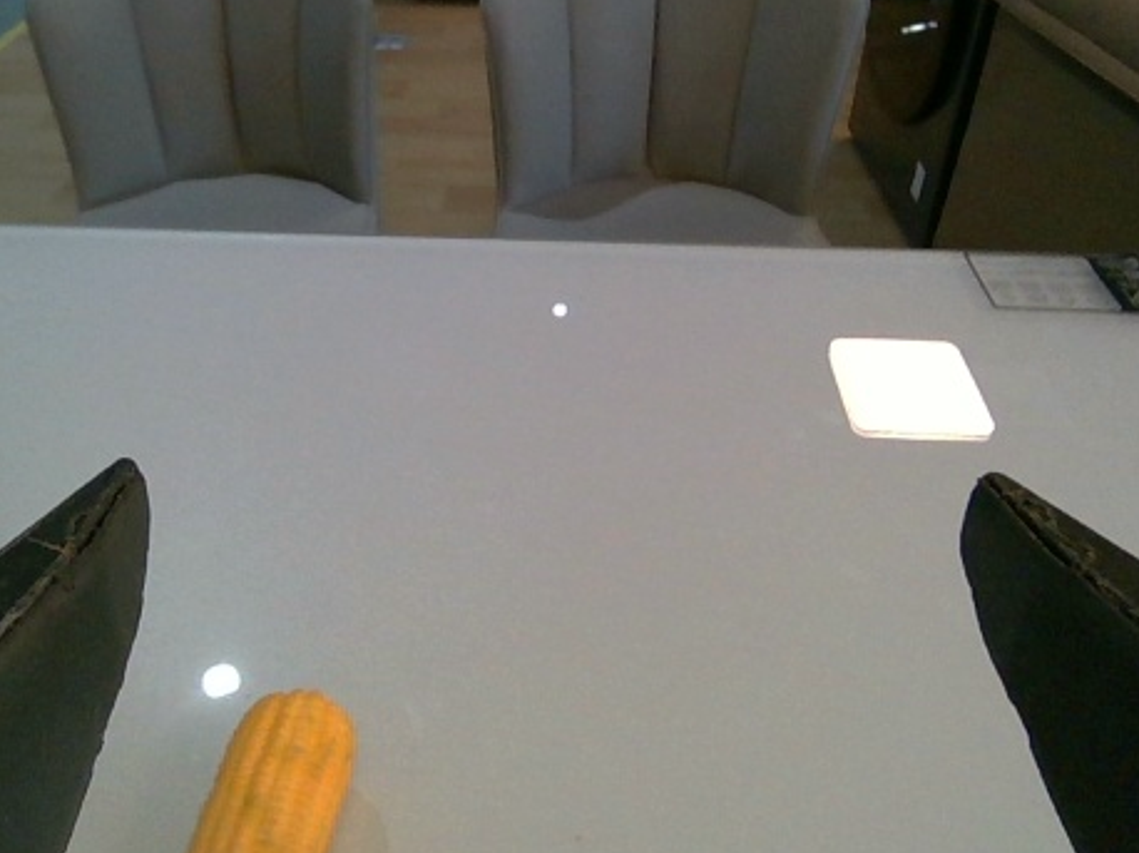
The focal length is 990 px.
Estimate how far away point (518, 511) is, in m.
0.565
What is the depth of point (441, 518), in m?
0.561
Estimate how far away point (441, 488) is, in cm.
58.1
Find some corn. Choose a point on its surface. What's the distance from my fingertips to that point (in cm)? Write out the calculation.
Where the fingertips would meet: at (551, 503), depth ≈ 10.0 cm
Corn: at (277, 789), depth ≈ 37.1 cm
Ahead = object depth − fingertip depth = 37.1 − 10.0 = 27.1 cm
Right of the fingertips ≈ -8.2 cm
Down from the fingertips ≈ 17.0 cm
Distance = √(ahead² + right² + down²) = √(27.1² + (-8.2)² + 17.0²) = 33.0 cm
